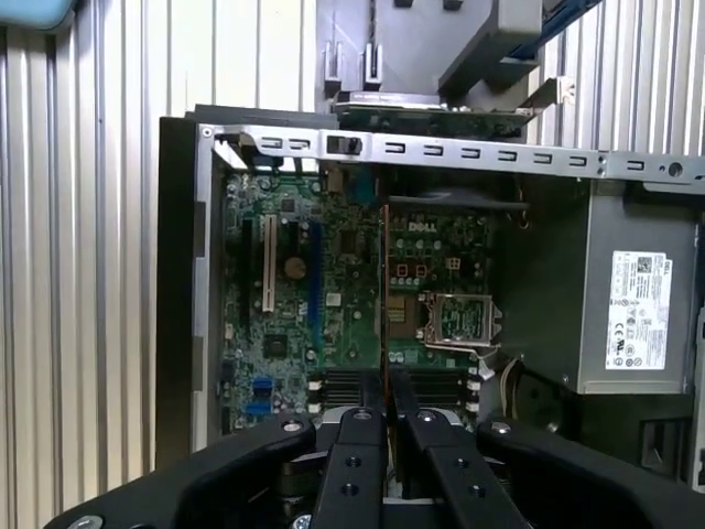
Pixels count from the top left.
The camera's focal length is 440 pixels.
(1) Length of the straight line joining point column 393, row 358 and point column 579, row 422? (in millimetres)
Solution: 204
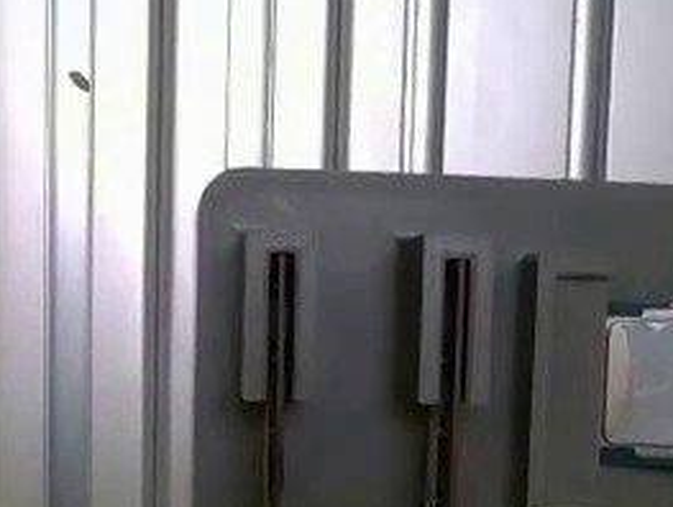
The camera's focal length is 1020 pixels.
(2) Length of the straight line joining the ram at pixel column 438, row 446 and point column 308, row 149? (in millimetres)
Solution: 73
